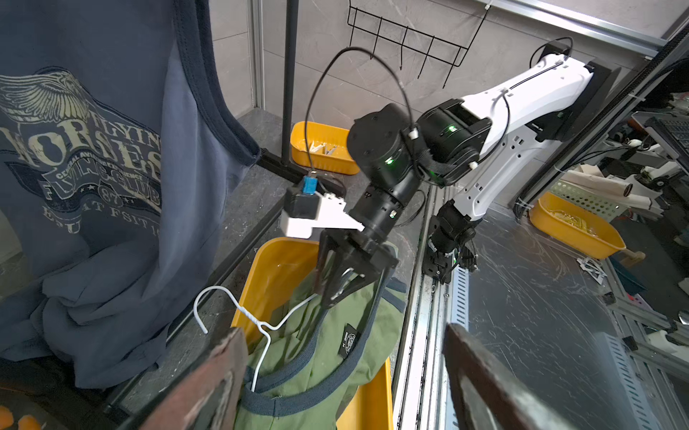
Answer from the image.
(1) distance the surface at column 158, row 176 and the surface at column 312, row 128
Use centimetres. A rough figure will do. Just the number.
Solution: 59
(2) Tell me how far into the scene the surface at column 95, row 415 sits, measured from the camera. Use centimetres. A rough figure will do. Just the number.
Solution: 30
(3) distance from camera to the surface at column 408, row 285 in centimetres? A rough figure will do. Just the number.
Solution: 56
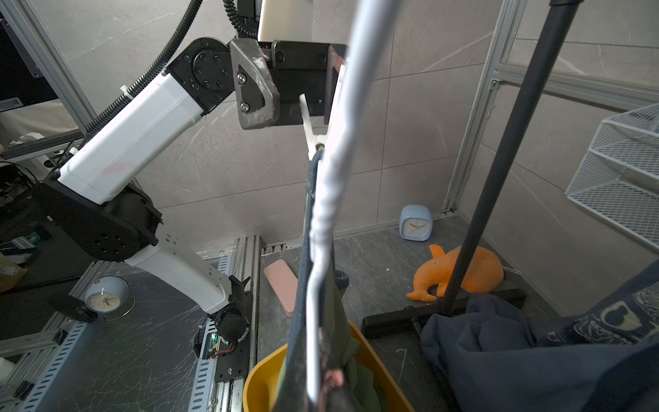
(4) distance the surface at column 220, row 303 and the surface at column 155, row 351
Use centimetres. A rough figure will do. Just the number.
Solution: 26
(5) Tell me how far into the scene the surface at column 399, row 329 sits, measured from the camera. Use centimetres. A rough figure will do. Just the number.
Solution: 52
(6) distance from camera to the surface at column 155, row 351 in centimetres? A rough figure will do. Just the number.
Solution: 55
